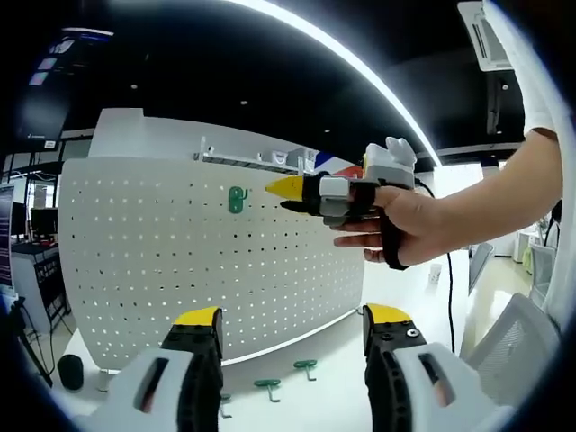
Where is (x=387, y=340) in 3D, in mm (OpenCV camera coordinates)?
(42, 53, 63)

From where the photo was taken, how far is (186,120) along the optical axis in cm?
233.3

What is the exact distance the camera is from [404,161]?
204 millimetres

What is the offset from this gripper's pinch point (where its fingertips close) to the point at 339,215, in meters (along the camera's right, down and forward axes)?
(0.060, -0.055, 0.097)

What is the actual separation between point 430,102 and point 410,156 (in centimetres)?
338.9

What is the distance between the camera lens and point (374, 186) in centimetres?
19.7

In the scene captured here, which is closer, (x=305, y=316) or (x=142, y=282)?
(x=142, y=282)

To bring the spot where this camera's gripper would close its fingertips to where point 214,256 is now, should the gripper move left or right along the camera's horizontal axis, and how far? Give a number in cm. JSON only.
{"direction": "left", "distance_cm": 11.8}

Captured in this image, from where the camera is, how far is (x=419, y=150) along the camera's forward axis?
154.57 inches

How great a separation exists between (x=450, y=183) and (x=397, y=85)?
3860 millimetres

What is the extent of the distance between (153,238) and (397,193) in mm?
320

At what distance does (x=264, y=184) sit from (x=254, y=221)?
6.8 centimetres

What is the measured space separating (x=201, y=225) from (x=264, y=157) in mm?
2863

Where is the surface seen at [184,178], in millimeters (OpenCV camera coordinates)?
(-159, -61, 250)

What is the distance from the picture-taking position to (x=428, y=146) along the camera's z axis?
3.100 meters

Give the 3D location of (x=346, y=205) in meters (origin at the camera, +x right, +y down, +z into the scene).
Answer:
(0.064, -0.016, 0.212)

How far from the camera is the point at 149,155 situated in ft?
6.583

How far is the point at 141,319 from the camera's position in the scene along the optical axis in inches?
7.75

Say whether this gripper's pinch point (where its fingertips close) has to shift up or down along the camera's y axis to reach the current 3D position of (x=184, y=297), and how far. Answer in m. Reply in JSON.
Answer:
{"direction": "down", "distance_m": 0.071}

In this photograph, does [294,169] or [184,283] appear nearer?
[184,283]

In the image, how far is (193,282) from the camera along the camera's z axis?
0.842ft

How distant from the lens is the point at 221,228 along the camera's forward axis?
0.946 feet

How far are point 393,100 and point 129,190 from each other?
9.169 ft

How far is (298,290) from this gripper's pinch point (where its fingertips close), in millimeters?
279

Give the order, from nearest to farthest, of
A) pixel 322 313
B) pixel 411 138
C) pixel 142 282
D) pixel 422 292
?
pixel 142 282 < pixel 322 313 < pixel 422 292 < pixel 411 138

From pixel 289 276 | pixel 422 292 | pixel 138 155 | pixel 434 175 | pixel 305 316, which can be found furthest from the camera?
pixel 434 175

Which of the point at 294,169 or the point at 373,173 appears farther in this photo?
the point at 294,169
